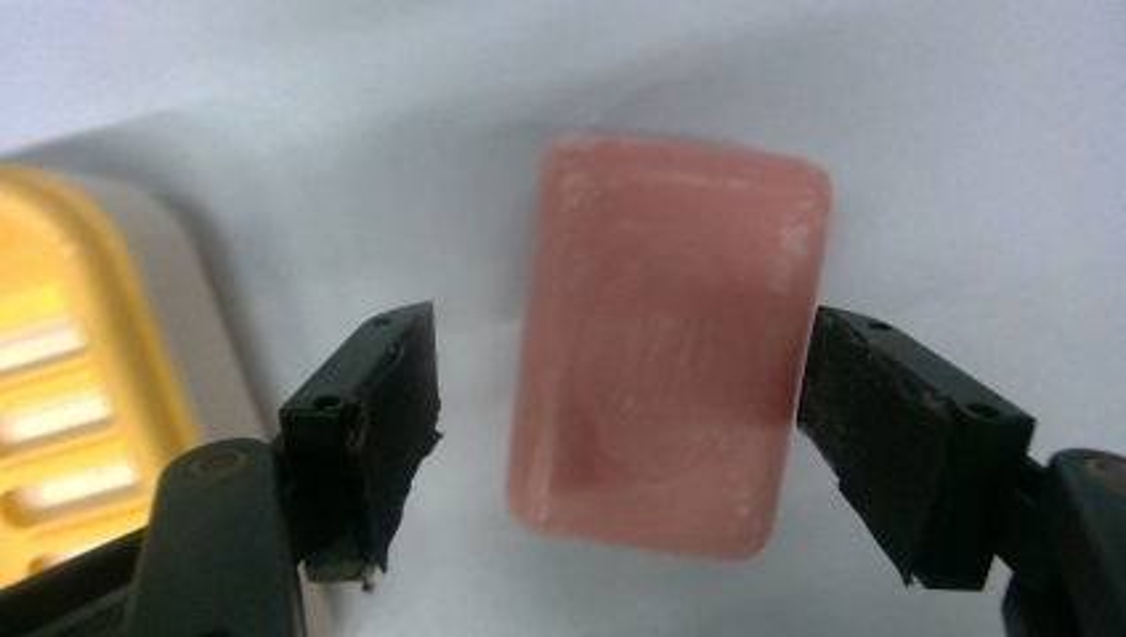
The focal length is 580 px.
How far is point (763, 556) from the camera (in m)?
0.141
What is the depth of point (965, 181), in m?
0.126
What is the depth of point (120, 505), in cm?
13.5
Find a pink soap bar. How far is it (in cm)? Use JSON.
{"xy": [681, 245], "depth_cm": 10.0}
